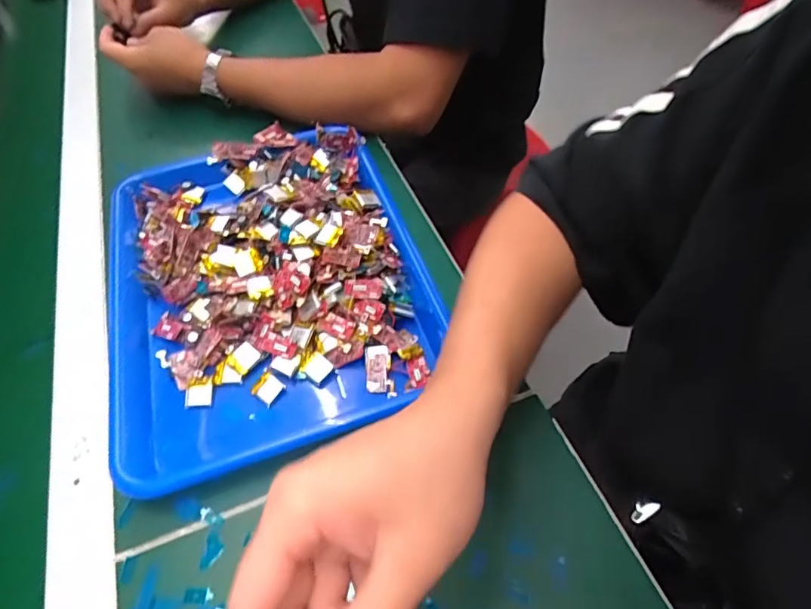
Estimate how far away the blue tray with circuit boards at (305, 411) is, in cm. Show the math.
Opposite edges: (199, 159), (199, 485)
Actual size ≈ 27.7 cm
Size in the image = 485 - 159 = 326 px
Focal length ≈ 500 px
Depth = focal length · actual size / size in the image = 500 · 27.7 / 326 = 42.5 cm
